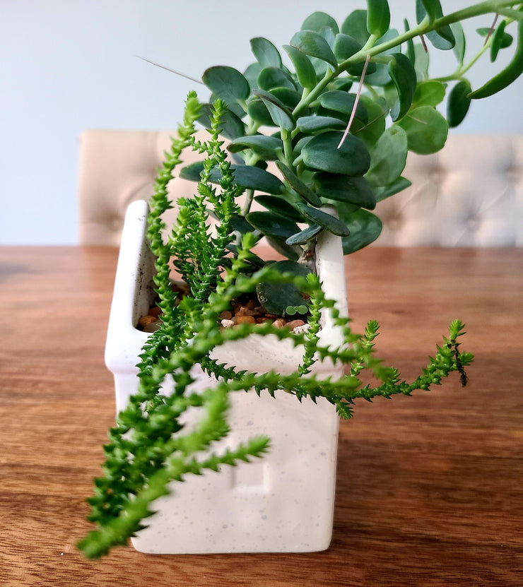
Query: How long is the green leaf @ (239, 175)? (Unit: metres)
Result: about 0.041 m
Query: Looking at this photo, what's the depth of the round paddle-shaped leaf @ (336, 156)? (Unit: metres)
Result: about 0.312 m
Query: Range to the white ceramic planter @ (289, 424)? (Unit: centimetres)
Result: about 32.2 cm
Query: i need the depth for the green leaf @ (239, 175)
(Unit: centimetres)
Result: about 32.3 cm
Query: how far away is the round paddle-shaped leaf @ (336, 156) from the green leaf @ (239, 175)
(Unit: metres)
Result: about 0.039 m
